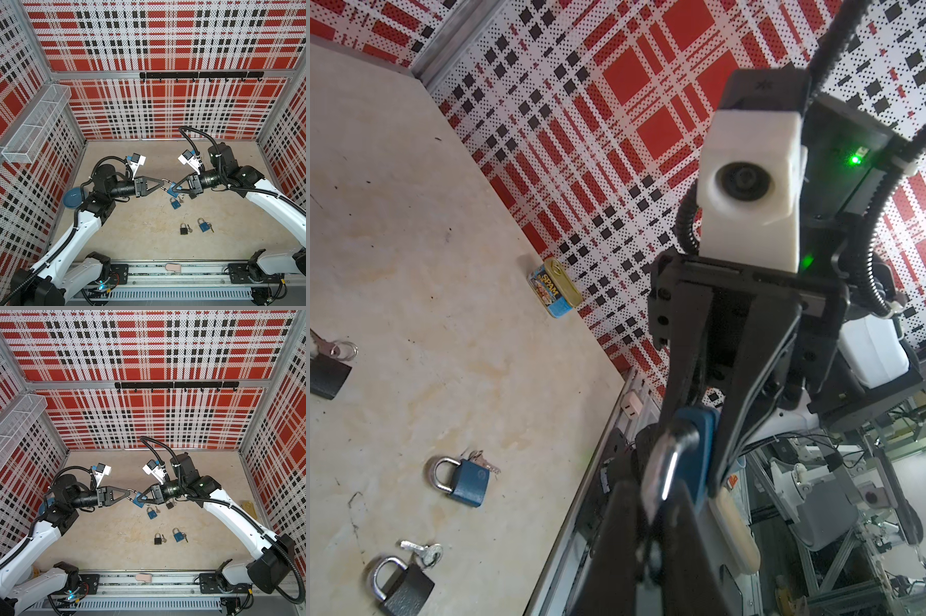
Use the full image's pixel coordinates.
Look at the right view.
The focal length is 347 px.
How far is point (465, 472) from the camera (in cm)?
37.0
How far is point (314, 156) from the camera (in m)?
0.411
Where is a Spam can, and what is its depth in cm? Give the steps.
Pixel: (555, 288)
Opposite edges: (540, 266), (568, 311)
Size in the image = sqrt((568 - 540)^2 + (311 - 266)^2) = 53 px
True size ≈ 9.6 cm
Depth = focal length * true size / size in the image = 347 * 9.6 / 53 = 62.9 cm
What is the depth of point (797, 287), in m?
0.173
